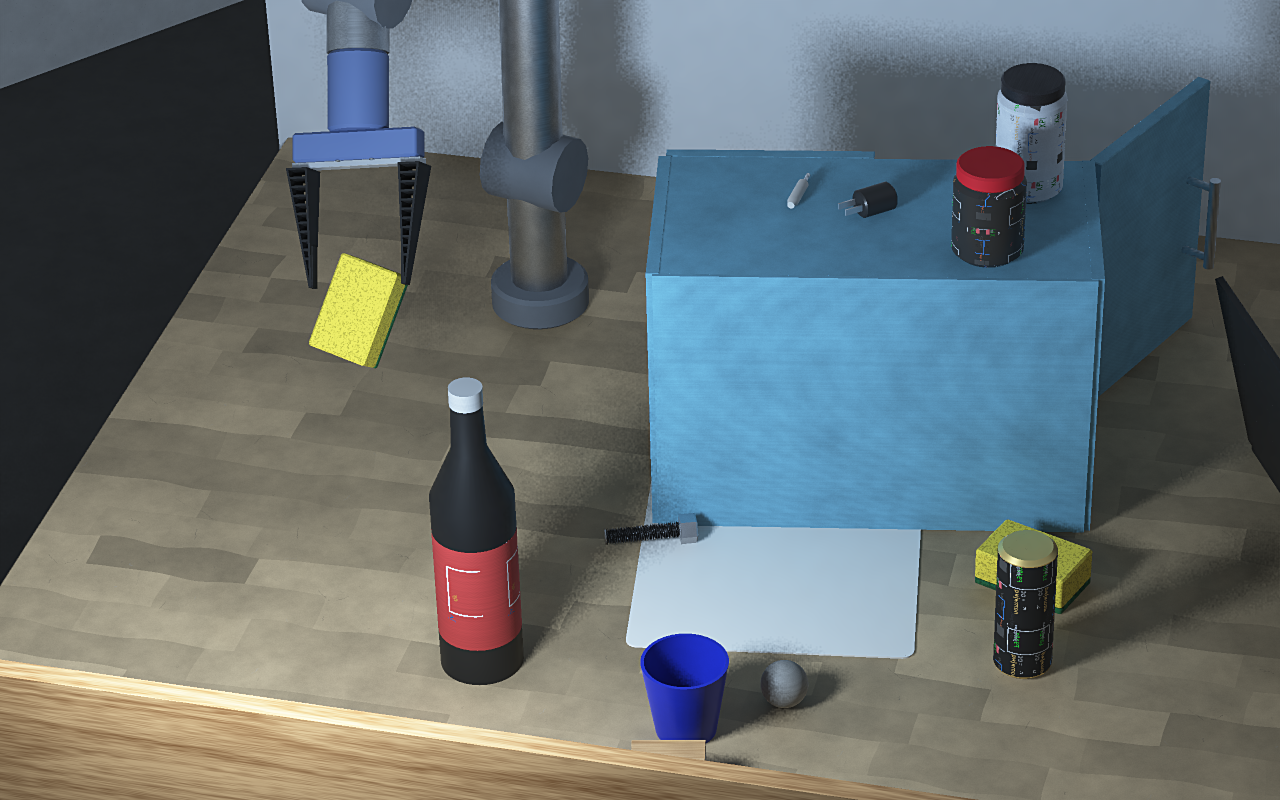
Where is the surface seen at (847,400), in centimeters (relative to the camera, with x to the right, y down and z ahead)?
(19.3, 0.0, 328.5)

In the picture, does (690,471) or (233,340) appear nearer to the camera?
(690,471)

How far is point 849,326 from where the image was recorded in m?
3.238

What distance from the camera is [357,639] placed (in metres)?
3.251

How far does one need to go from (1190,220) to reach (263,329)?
37.86 inches

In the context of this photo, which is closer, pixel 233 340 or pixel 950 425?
pixel 950 425

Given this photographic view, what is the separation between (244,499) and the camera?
3.435m

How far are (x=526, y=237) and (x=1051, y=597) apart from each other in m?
0.769

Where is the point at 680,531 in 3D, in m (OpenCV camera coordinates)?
(0.038, 0.125, 3.347)

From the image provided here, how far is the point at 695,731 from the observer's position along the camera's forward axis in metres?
3.099

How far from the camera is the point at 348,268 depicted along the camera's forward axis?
3324 millimetres

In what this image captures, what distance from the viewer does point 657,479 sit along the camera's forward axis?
335.1 centimetres

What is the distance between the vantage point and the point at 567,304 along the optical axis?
3.658 metres

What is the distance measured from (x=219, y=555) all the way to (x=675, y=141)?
0.807m

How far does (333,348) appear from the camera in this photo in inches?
130.80

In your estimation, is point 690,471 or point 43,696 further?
point 690,471

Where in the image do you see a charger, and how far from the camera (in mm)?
[871, 200], 3278 mm

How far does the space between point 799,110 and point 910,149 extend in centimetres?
12.7

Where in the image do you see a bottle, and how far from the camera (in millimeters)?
(475,551), 3106 millimeters
